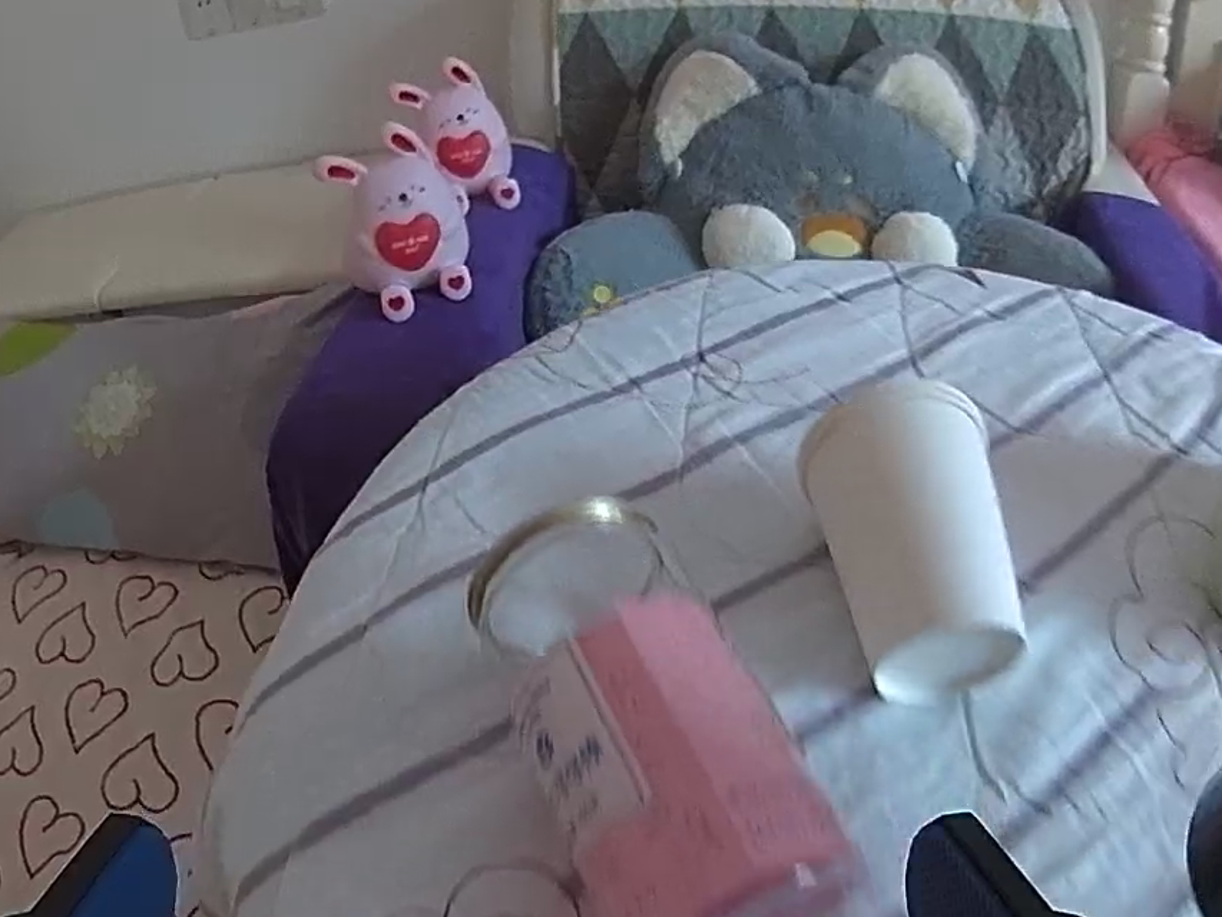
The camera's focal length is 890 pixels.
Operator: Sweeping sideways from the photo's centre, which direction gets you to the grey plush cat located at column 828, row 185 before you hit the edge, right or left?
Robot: Right.
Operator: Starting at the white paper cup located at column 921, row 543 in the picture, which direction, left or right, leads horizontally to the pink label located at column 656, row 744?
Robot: Left.
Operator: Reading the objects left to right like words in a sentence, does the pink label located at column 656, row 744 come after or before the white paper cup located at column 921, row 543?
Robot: Before.
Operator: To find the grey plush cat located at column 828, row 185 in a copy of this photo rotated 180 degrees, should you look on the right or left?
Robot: Left.
